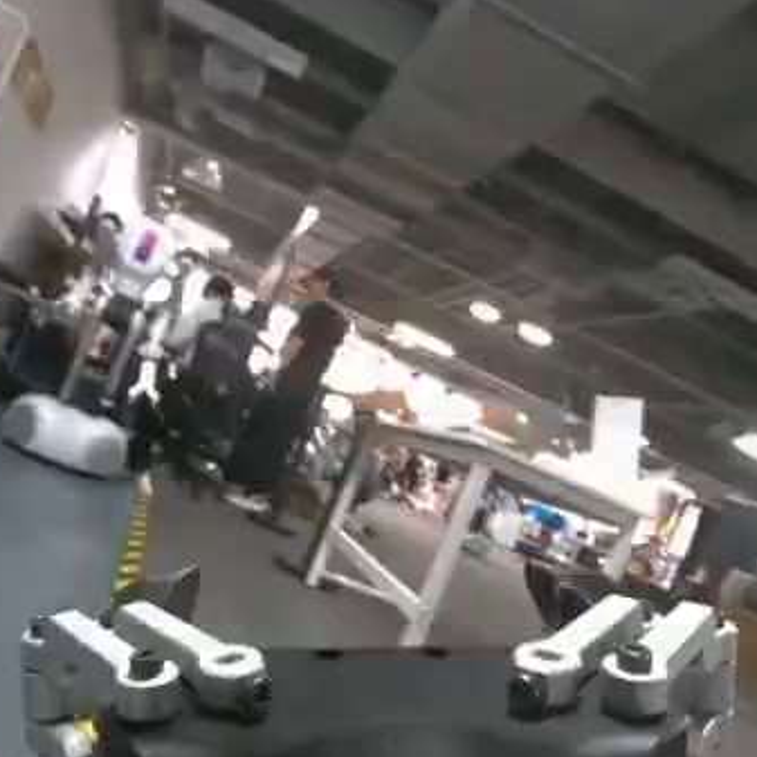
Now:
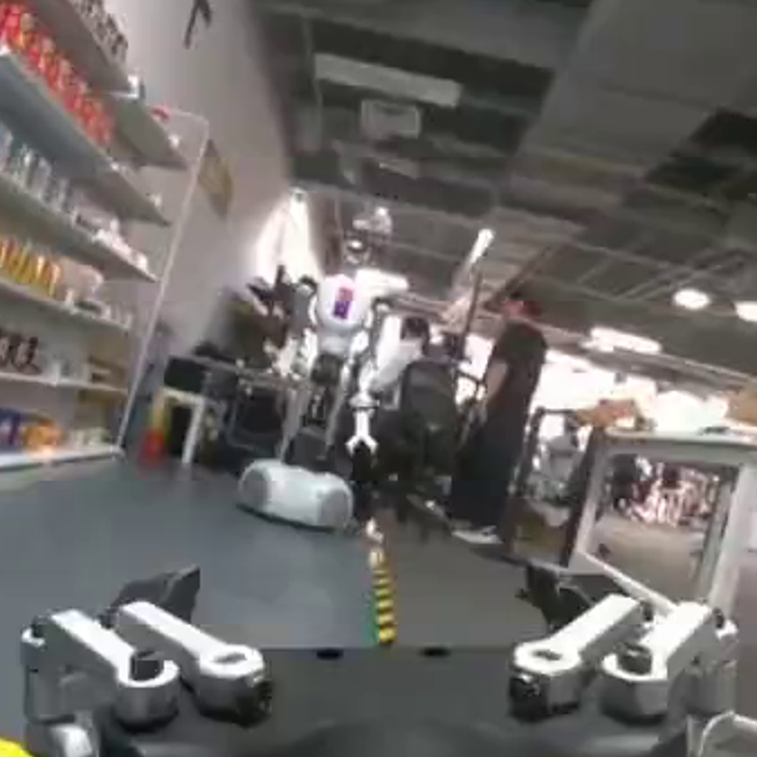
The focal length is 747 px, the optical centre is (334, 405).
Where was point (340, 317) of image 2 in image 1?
[140, 261]
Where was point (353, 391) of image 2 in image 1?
[143, 340]
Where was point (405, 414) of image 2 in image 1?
[195, 372]
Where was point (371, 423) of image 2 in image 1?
[158, 375]
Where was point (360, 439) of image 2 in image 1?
[143, 388]
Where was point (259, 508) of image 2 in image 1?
[24, 446]
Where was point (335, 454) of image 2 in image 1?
[120, 402]
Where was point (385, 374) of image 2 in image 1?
[181, 328]
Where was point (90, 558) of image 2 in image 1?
out of view
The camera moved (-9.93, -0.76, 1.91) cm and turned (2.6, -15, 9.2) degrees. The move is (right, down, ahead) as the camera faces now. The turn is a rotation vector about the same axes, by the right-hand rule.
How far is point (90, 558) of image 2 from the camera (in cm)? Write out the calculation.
Same point in image 1: out of view, so can't triangulate
Depth by eye ≈ 233.7 cm
